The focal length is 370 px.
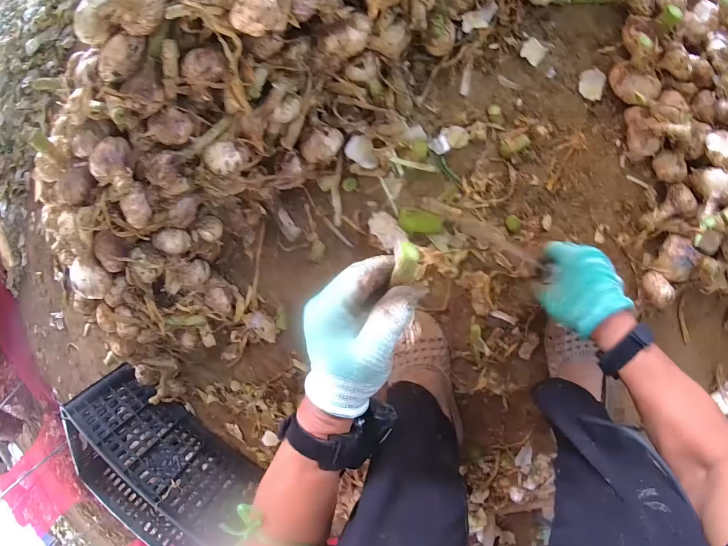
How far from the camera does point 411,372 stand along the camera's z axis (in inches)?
16.94

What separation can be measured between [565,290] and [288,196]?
35.3cm

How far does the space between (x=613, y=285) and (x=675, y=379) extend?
4.16 inches

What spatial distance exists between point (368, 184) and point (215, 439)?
23.22 inches

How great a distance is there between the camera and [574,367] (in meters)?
0.39

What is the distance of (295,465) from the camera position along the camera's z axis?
0.827ft

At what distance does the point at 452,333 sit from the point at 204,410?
505 mm

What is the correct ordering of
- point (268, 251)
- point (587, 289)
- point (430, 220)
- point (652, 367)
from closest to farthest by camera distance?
point (652, 367), point (587, 289), point (430, 220), point (268, 251)

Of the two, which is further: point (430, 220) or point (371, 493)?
point (430, 220)

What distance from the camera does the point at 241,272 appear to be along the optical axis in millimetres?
524

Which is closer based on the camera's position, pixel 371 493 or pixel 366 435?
pixel 371 493

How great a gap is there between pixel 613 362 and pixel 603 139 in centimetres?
27.6

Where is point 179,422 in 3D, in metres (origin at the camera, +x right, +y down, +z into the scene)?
(-0.391, 0.295, 0.630)

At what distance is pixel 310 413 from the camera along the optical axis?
25.5 cm

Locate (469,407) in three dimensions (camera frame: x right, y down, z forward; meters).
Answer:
(0.140, 0.189, 0.467)

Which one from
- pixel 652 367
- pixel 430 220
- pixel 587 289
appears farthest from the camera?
pixel 430 220

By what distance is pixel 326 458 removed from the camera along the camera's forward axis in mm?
253

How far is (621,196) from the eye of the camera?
36.5 cm

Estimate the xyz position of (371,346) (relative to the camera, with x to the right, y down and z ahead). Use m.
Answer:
(0.004, 0.047, 0.231)

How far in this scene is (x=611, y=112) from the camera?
33.7 centimetres

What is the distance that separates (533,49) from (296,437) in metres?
0.47

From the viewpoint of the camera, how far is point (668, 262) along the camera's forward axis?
33.5 centimetres
